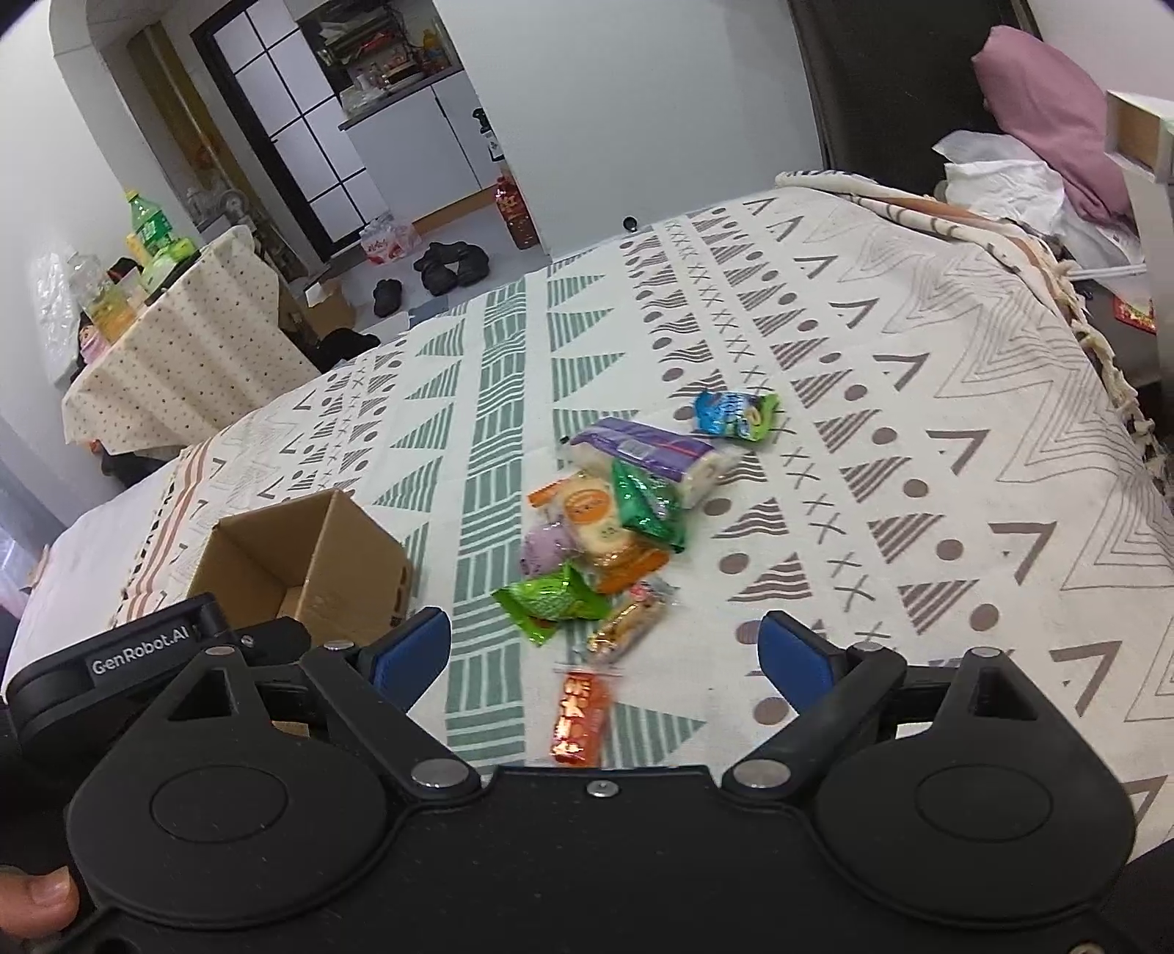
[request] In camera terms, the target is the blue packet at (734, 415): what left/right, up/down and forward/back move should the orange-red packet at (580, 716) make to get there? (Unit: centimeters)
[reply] 10.0 right / 16.3 up / 9.8 forward
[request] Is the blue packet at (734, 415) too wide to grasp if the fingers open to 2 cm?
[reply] Yep.
